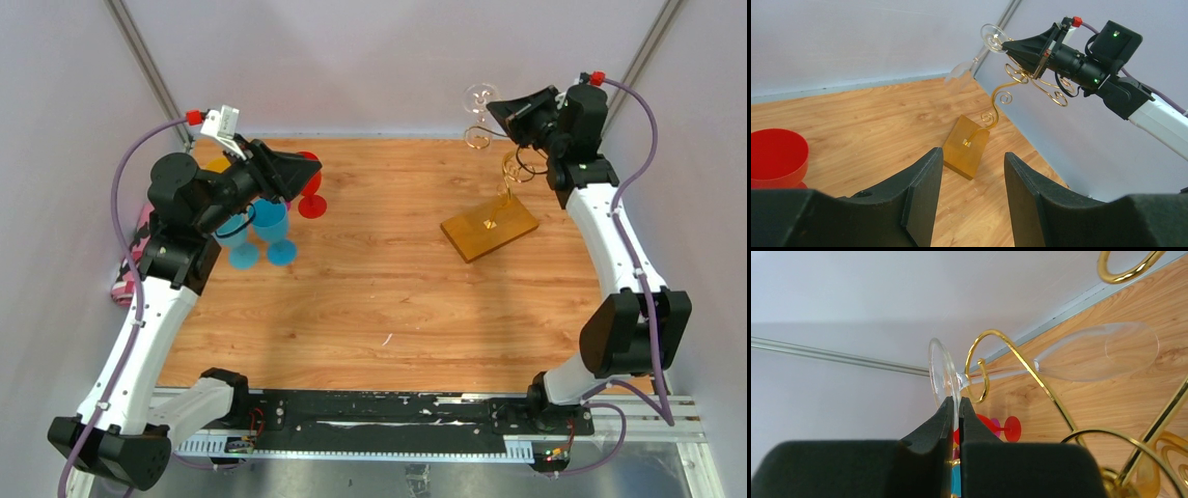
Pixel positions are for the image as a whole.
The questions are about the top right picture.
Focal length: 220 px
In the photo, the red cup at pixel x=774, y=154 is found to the left of the gripper.
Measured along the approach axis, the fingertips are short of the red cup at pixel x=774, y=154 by 3.7 inches.
